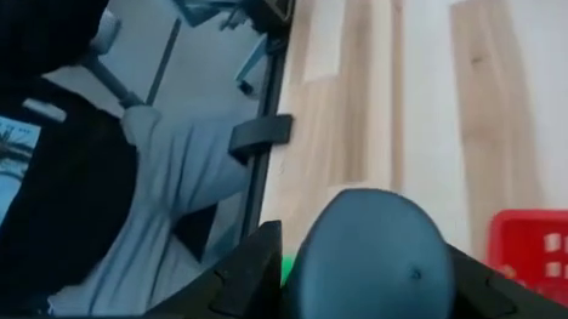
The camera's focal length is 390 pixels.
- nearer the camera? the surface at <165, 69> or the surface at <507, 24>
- the surface at <507, 24>
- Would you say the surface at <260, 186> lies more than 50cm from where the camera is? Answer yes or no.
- no
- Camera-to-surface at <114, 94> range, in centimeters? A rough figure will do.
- 102cm
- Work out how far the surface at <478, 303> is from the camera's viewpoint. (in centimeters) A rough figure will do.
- 6cm
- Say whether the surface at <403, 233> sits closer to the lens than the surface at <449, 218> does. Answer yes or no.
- yes
